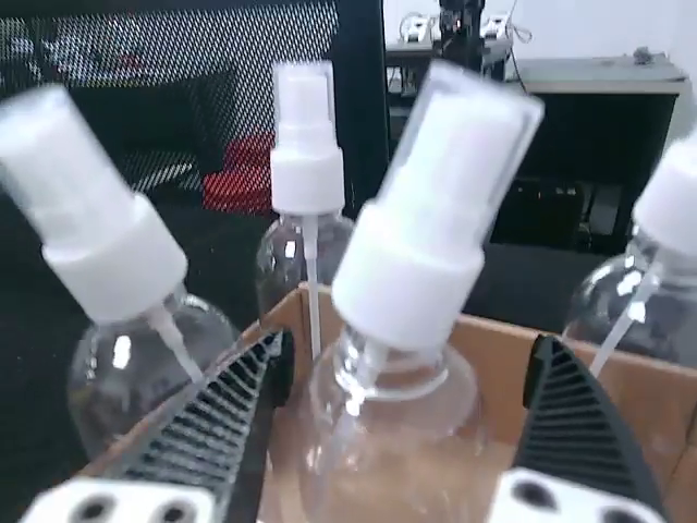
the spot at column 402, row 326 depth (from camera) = 94 millimeters.
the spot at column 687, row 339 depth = 122 millimeters.
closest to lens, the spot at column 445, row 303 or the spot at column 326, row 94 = The spot at column 445, row 303.
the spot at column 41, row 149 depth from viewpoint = 91 millimeters.
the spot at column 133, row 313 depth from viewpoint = 109 millimeters.
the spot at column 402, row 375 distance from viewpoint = 104 millimeters.
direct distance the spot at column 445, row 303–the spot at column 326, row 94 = 87 millimeters.
